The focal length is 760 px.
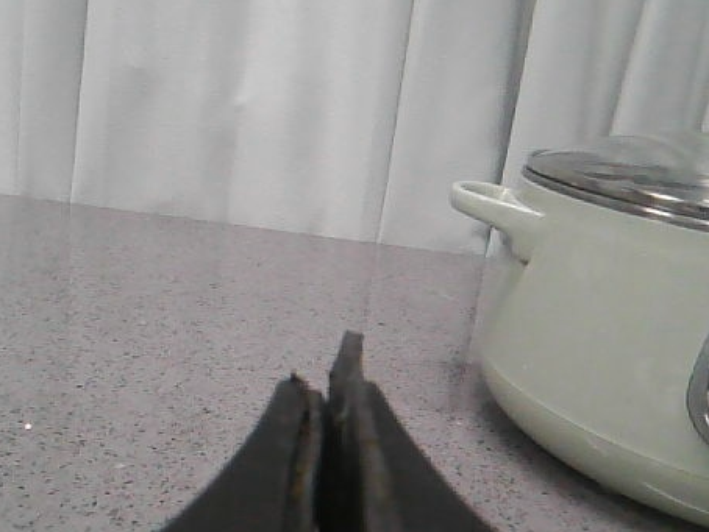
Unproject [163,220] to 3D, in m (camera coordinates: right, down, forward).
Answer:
(-0.192, -0.046, 0.765)

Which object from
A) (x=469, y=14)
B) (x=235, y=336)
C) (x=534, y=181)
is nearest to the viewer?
(x=534, y=181)

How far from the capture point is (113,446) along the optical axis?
33.8cm

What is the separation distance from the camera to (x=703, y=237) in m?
0.300

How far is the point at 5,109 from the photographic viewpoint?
75.2 cm

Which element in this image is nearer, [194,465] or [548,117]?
[194,465]

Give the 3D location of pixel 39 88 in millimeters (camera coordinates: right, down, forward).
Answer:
(-307, -174, 743)

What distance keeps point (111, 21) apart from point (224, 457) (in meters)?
0.531

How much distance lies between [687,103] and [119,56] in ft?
1.858

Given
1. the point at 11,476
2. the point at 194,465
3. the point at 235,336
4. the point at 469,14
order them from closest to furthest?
the point at 11,476 → the point at 194,465 → the point at 235,336 → the point at 469,14

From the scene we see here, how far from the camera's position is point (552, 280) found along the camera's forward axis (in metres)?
0.352

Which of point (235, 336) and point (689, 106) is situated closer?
point (235, 336)

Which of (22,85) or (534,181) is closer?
(534,181)

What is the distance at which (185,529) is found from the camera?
75 mm

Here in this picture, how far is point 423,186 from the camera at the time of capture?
0.789m

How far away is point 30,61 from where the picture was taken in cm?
73.5

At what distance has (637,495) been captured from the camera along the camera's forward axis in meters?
0.332

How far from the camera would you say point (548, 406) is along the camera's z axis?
35.0cm

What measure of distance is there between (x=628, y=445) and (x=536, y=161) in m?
0.147

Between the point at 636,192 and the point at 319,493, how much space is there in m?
0.254

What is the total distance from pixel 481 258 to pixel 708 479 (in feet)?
1.617

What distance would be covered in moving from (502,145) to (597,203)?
461 mm

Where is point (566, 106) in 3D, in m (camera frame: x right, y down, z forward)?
(0.209, -0.158, 0.766)
